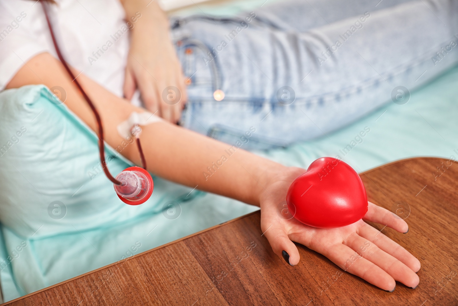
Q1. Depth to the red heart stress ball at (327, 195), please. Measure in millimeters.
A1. About 363 mm from the camera.

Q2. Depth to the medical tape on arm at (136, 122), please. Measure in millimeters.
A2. About 514 mm from the camera.

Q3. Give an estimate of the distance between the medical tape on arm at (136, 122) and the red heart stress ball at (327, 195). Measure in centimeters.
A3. roughly 28.6 cm

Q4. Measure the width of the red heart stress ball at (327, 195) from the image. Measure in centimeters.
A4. About 7.1 cm across.

